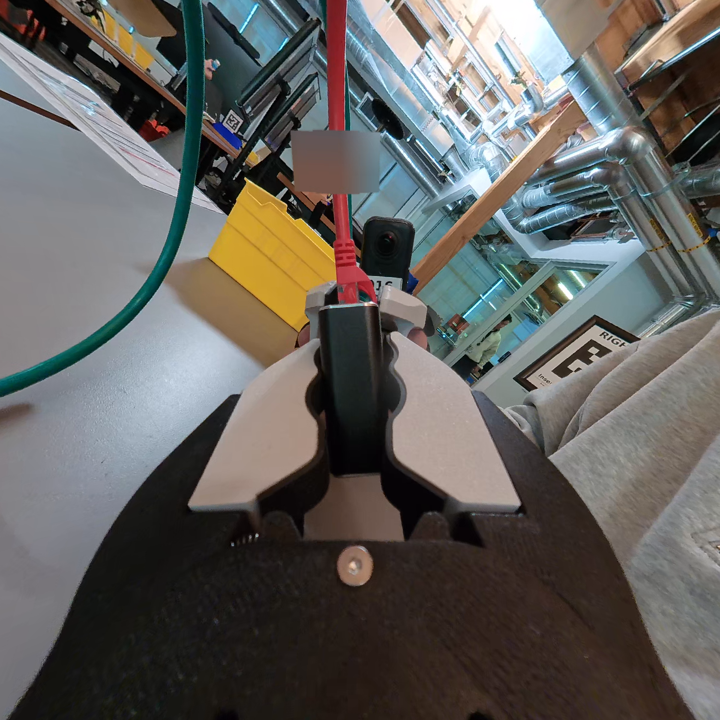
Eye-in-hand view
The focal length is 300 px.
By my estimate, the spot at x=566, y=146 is 2.83 m from the camera.
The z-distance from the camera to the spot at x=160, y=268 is 0.13 m.
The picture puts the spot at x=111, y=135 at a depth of 0.46 m.
